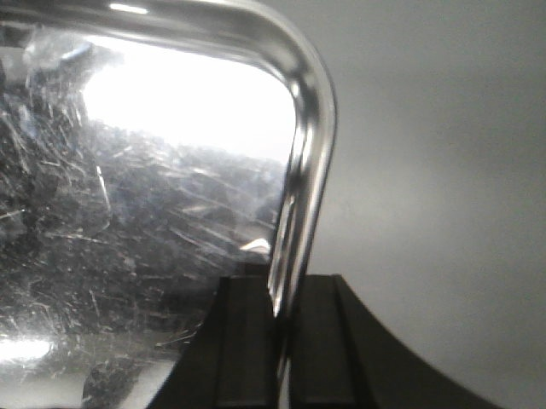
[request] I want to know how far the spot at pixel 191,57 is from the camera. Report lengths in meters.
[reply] Approximately 0.129 m
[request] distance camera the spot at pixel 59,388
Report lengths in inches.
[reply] Approximately 5.5 in
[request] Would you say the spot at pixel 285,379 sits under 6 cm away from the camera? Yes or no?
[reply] No
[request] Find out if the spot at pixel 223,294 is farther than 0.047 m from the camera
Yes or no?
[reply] Yes
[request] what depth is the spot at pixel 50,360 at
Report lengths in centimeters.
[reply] Approximately 14.0 cm
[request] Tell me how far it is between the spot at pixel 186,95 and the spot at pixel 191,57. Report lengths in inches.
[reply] Approximately 0.4 in
